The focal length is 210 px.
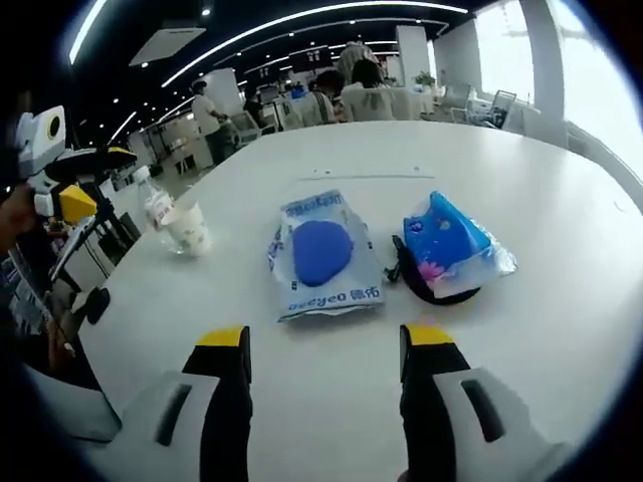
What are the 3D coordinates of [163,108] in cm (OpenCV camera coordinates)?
(-437.6, -348.0, 371.0)

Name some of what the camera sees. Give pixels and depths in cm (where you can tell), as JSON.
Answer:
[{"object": "blue tissue pack", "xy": [454, 246], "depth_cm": 17.1}, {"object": "flat wipes pack", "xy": [325, 253], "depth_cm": 24.9}, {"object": "clear bottle", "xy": [152, 205]}, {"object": "paper cup", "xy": [188, 229], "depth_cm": 27.7}, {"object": "white table", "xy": [522, 321]}]

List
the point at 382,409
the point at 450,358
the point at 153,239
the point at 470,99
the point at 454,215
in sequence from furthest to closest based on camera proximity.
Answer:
the point at 470,99 > the point at 153,239 > the point at 454,215 > the point at 382,409 > the point at 450,358

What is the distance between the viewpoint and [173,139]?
4.008 m

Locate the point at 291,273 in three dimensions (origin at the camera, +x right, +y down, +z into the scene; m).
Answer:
(-0.038, 0.042, 0.241)

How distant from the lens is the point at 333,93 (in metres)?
1.544

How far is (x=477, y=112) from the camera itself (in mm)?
1718

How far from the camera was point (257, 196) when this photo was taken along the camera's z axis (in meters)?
0.440

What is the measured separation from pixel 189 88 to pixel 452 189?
19.893ft

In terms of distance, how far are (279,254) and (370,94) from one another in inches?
51.79

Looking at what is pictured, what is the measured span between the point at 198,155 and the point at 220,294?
4.526 metres

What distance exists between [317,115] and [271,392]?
1.892 meters

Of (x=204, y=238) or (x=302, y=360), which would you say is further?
(x=204, y=238)

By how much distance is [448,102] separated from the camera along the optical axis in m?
1.928

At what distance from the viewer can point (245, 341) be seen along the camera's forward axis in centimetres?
8.5

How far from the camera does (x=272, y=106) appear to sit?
9.913ft

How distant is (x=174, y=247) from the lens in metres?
0.355

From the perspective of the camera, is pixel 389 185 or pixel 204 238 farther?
pixel 389 185
